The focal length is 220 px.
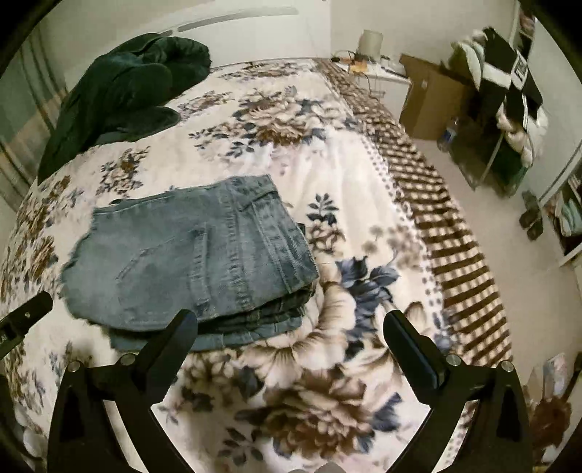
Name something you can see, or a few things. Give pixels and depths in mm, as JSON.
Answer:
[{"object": "bed", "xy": [167, 154], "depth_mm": 519}, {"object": "cover", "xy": [327, 364], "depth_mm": 275}, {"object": "folded jeans", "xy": [189, 254], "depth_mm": 263}, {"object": "cardboard box", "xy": [429, 94], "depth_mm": 995}]

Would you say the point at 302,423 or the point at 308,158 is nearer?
the point at 302,423

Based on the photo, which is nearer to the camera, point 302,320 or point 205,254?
point 205,254

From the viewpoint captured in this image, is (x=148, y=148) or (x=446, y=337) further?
(x=148, y=148)

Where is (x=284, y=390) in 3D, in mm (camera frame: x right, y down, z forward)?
(-6, 195, 259)

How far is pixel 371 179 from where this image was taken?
1.462ft

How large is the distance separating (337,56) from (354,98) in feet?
2.546

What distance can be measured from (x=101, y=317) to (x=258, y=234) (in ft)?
0.774

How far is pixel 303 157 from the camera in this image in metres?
0.484

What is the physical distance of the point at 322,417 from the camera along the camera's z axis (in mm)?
239

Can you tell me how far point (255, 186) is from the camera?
334mm

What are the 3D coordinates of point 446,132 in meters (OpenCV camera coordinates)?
(1.176, -0.847, 1.200)

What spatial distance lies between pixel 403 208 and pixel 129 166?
722mm

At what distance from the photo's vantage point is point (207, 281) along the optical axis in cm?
24.1

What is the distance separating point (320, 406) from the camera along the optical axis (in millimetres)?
247

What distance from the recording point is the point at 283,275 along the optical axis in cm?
24.9

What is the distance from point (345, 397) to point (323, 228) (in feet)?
0.892

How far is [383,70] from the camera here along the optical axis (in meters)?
1.041
